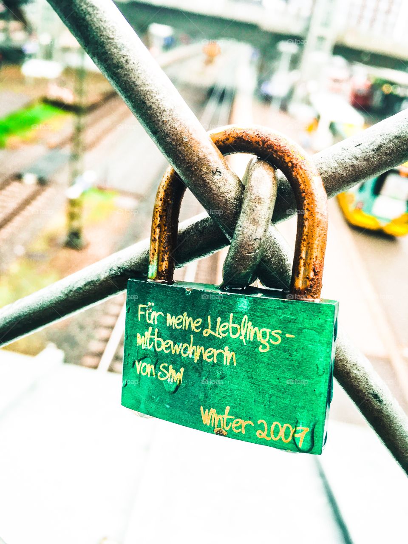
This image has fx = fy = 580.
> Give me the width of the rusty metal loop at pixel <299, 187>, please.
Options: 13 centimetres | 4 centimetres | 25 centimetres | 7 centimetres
4 centimetres
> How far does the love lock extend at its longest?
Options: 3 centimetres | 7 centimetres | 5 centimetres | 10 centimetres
7 centimetres
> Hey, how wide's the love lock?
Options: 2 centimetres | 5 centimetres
5 centimetres
